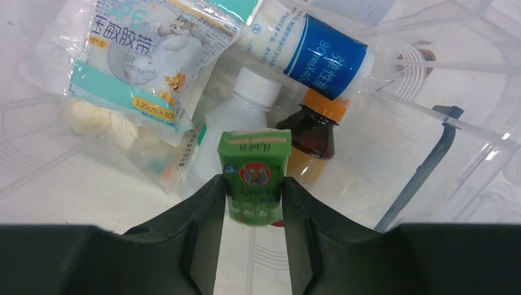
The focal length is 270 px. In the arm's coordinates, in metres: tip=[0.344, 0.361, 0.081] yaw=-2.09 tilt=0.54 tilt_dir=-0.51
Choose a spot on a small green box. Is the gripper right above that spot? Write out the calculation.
Small green box: at (255, 166)
Going straight down, the gripper lands at: (253, 179)
Error right in the image ~ 0.001 m
Error up in the image ~ 0.016 m
Image right, in the arm's axes = (cos(yaw), sin(yaw)) = (cos(-2.09), sin(-2.09)) = (-0.496, -0.868)
Image up, in the arm's axes = (-sin(yaw), cos(yaw)) = (0.868, -0.496)
Move = error right * image right + error up * image up = 0.001 * (-0.496, -0.868) + 0.016 * (0.868, -0.496) = (0.013, -0.009) m
New position = tip + move = (0.344, 0.361) + (0.013, -0.009) = (0.357, 0.352) m
Length of the move = sqrt(0.013**2 + (-0.009)**2) = 0.016 m
Lined up (within 0.02 m)? 0.016 < 0.02, so yes
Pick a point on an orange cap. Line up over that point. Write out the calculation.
Orange cap: at (324, 106)
Going straight down, the gripper lands at: (253, 179)
Error right in the image ~ 0.044 m
Error up in the image ~ 0.036 m
Image right, in the arm's axes = (cos(yaw), sin(yaw)) = (cos(-2.09), sin(-2.09)) = (-0.496, -0.868)
Image up, in the arm's axes = (-sin(yaw), cos(yaw)) = (0.868, -0.496)
Move = error right * image right + error up * image up = 0.044 * (-0.496, -0.868) + 0.036 * (0.868, -0.496) = (0.009, -0.056) m
New position = tip + move = (0.344, 0.361) + (0.009, -0.056) = (0.353, 0.305) m
Length of the move = sqrt(0.009**2 + (-0.056)**2) = 0.057 m
Lined up before moving (within 0.02 m)? 0.057 >= 0.02, so no
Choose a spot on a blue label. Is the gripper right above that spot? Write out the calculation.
Blue label: at (313, 51)
Going straight down, the gripper lands at: (253, 179)
Error right in the image ~ 0.030 m
Error up in the image ~ 0.068 m
Image right, in the arm's axes = (cos(yaw), sin(yaw)) = (cos(-2.09), sin(-2.09)) = (-0.496, -0.868)
Image up, in the arm's axes = (-sin(yaw), cos(yaw)) = (0.868, -0.496)
Move = error right * image right + error up * image up = 0.030 * (-0.496, -0.868) + 0.068 * (0.868, -0.496) = (0.044, -0.060) m
New position = tip + move = (0.344, 0.361) + (0.044, -0.060) = (0.388, 0.301) m
Length of the move = sqrt(0.044**2 + (-0.060)**2) = 0.074 m
Lined up (within 0.02 m)? 0.074 >= 0.02, so no
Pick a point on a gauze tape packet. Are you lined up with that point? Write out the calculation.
Gauze tape packet: at (141, 68)
Going straight down, the gripper lands at: (253, 179)
Error right in the image ~ -0.053 m
Error up in the image ~ 0.060 m
Image right, in the arm's axes = (cos(yaw), sin(yaw)) = (cos(-2.09), sin(-2.09)) = (-0.496, -0.868)
Image up, in the arm's axes = (-sin(yaw), cos(yaw)) = (0.868, -0.496)
Move = error right * image right + error up * image up = -0.053 * (-0.496, -0.868) + 0.060 * (0.868, -0.496) = (0.078, 0.016) m
New position = tip + move = (0.344, 0.361) + (0.078, 0.016) = (0.422, 0.377) m
Length of the move = sqrt(0.078**2 + 0.016**2) = 0.080 m
Lined up (within 0.02 m)? 0.080 >= 0.02, so no
